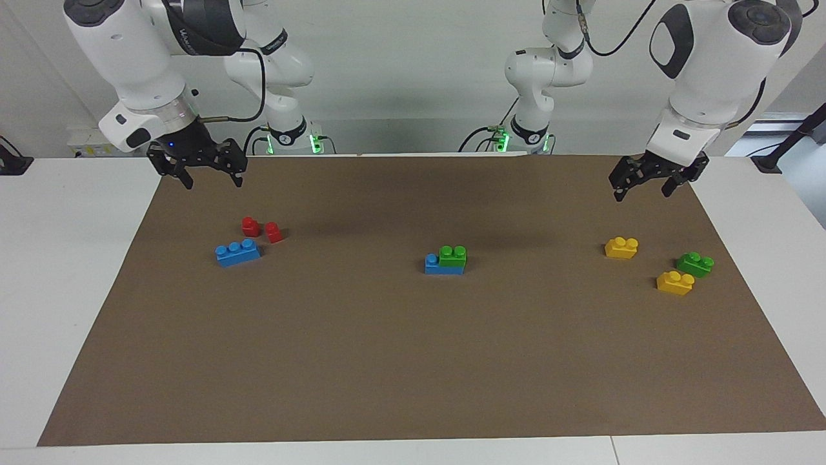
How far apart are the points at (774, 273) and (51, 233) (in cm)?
189.4
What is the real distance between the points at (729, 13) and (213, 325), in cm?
105.8
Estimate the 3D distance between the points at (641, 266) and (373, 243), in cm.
69.8
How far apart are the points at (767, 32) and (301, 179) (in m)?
1.036
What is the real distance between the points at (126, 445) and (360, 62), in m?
1.472
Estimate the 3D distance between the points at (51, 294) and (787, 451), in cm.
164.0
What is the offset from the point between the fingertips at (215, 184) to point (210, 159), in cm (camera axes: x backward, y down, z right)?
7.3, -3.3, 2.9
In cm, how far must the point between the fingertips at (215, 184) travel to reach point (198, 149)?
12.7
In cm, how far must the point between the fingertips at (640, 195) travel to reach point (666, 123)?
20.8
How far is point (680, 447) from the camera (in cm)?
78.6
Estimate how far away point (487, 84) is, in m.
1.770
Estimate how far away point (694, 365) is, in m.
0.879
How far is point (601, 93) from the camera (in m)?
1.841
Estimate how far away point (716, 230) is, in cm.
110.3
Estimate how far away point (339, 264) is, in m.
1.014
